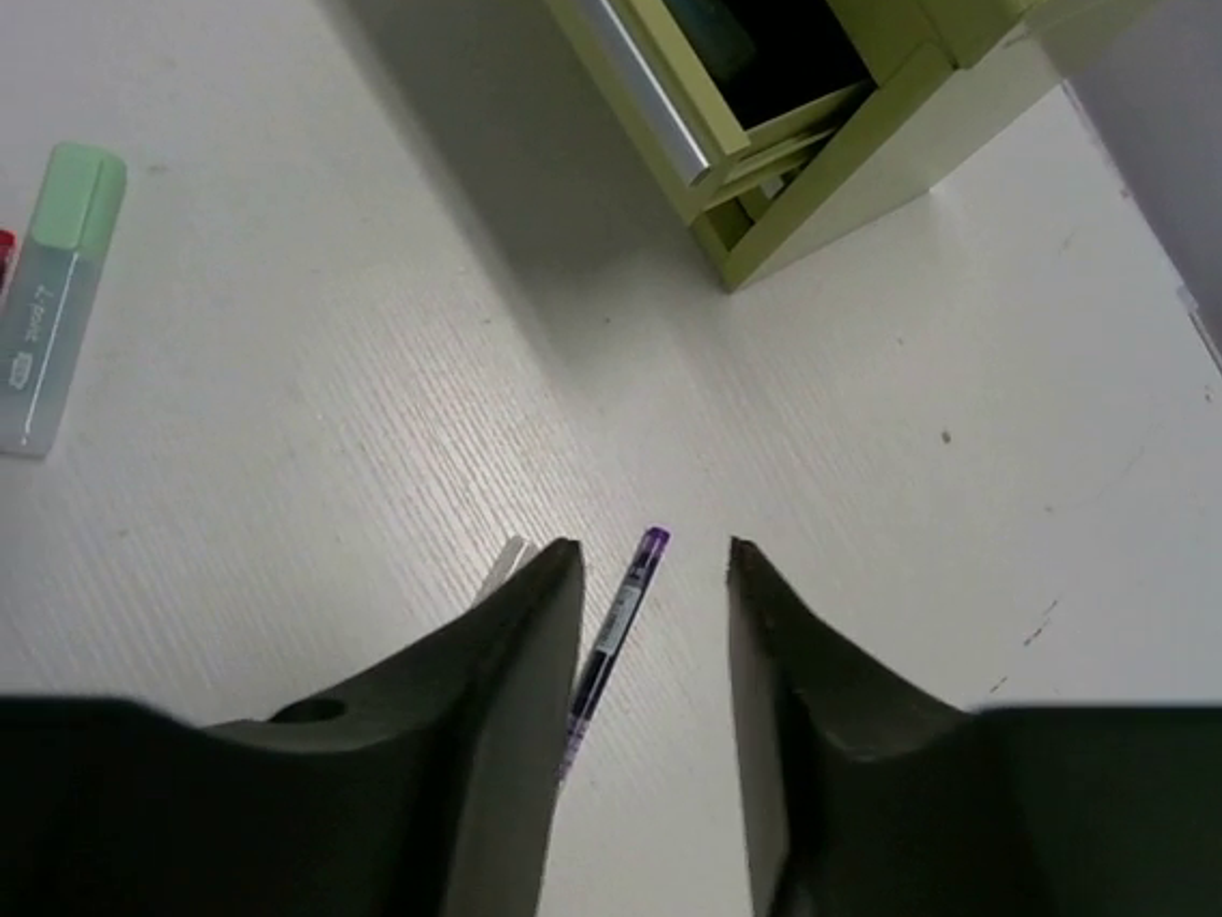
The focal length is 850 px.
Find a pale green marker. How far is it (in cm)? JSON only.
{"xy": [50, 293], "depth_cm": 29.6}
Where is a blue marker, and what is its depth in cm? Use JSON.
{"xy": [637, 577], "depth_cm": 36.0}
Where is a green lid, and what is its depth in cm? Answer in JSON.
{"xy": [82, 184], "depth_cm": 30.5}
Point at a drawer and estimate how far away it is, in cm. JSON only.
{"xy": [719, 130], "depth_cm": 25.8}
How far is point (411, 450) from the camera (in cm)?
34.2
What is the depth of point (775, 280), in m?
0.423
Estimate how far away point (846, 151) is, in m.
0.305
